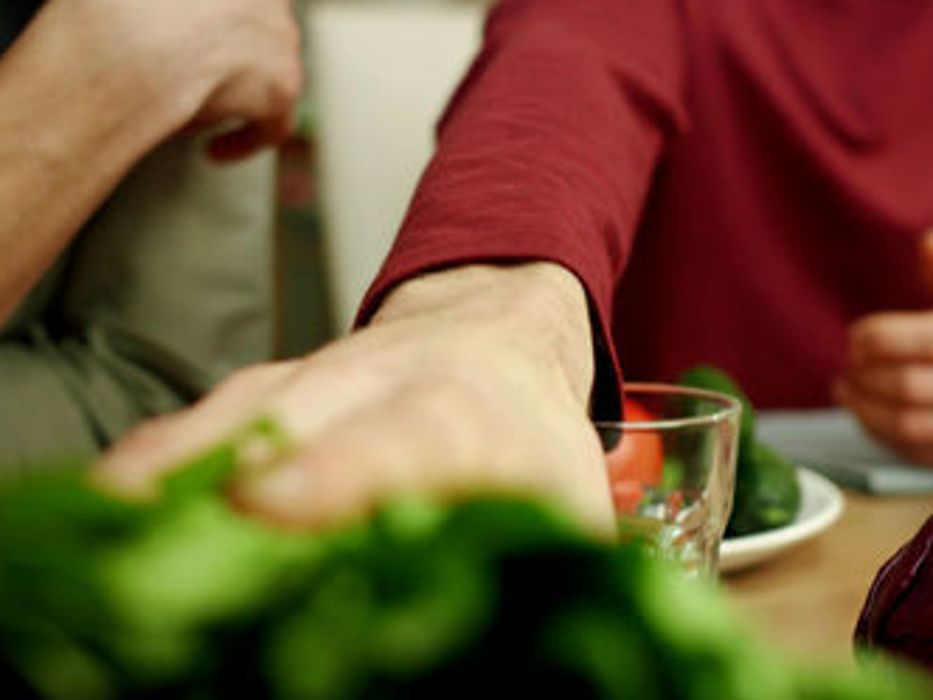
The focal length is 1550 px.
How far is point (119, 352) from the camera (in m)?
1.232
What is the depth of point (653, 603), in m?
0.390
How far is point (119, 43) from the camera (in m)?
0.919
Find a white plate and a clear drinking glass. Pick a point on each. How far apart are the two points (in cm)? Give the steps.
White plate: at (793, 532), depth ≈ 85.8 cm
Clear drinking glass: at (673, 470), depth ≈ 69.1 cm
Offset across the image ≈ 8.8 cm
Depth offset = 85.8 − 69.1 = 16.7 cm
Total distance = √(offset across the image² + depth offset²) = √(8.8² + 16.7²) = 18.9 cm
